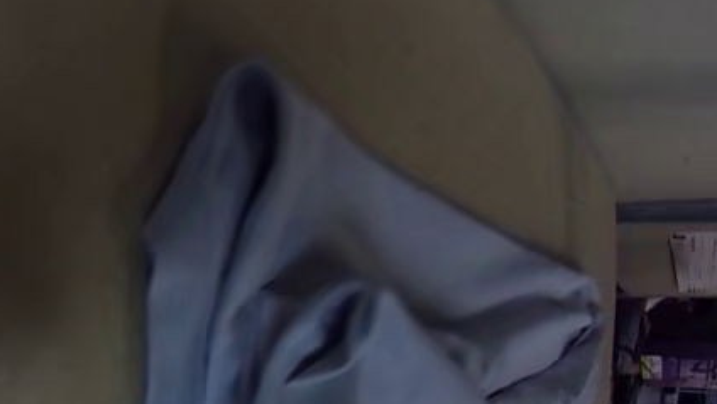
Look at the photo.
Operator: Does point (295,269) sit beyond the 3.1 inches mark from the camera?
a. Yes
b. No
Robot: a. Yes
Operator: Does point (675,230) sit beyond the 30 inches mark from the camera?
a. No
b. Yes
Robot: b. Yes
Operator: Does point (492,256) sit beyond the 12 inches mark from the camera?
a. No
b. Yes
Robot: b. Yes
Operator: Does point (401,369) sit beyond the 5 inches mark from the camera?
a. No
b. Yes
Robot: b. Yes
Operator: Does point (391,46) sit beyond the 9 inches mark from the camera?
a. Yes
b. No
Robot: a. Yes
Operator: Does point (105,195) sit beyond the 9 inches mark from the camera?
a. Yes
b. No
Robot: b. No
